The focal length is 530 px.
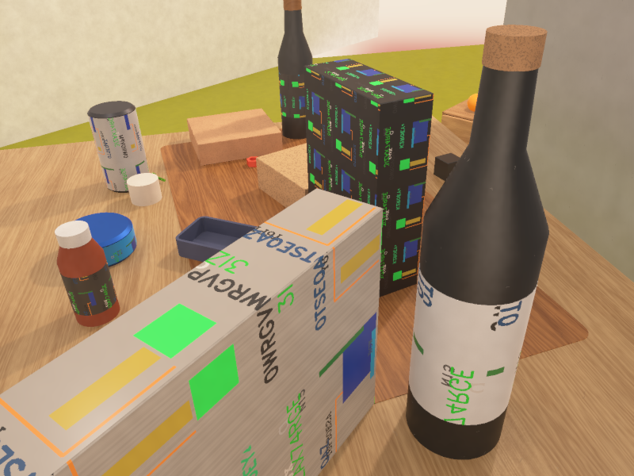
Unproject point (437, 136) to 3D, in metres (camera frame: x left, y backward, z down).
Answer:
(-0.217, -0.955, -0.181)

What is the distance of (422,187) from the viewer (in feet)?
1.716

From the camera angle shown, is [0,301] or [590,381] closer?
[590,381]

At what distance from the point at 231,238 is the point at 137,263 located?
0.116m

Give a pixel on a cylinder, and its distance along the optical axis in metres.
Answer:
[144,189], 0.749 metres

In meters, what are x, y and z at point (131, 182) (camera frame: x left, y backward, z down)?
(0.264, -0.757, -0.080)

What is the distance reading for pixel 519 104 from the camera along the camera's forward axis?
0.921ft

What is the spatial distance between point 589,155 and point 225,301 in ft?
2.557

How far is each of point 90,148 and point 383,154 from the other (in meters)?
0.667

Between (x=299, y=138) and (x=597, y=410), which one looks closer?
(x=597, y=410)

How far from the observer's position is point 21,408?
21.6cm

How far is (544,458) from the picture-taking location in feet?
1.320

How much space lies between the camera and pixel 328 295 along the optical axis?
1.059 feet

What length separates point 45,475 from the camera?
19.0 centimetres

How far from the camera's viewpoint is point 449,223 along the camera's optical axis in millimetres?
314

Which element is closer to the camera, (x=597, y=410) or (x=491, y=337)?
(x=491, y=337)

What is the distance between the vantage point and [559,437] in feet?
1.372

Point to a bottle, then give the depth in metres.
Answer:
[293,71], 0.897 metres

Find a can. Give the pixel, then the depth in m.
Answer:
(118,143), 0.755 m

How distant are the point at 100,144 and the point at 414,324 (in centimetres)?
56.9
